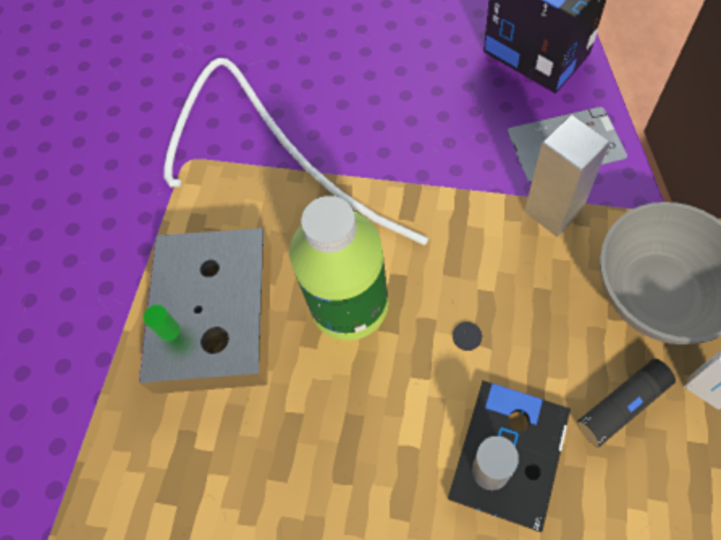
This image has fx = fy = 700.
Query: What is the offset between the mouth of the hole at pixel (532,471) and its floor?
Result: about 0.8 cm
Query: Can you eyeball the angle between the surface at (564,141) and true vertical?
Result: about 90°
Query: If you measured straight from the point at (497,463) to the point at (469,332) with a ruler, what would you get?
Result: about 11.2 cm
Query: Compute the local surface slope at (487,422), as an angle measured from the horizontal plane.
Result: about 0°
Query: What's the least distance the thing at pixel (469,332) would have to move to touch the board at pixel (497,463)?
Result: about 2.4 cm
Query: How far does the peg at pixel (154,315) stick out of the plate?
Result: about 2.8 cm
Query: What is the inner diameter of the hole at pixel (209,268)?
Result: about 1.4 cm
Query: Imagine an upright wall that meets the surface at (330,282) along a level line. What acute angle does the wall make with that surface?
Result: about 31°
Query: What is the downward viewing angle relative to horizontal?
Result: about 65°
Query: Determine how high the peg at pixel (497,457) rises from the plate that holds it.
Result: about 4.6 cm
